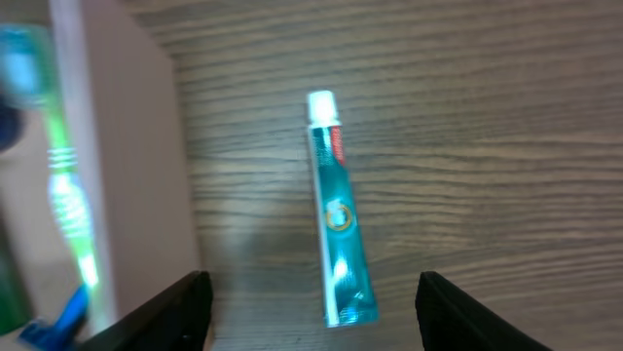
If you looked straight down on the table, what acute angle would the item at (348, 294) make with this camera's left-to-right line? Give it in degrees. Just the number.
84
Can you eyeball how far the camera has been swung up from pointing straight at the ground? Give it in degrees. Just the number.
6
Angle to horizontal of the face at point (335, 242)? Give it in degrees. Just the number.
12
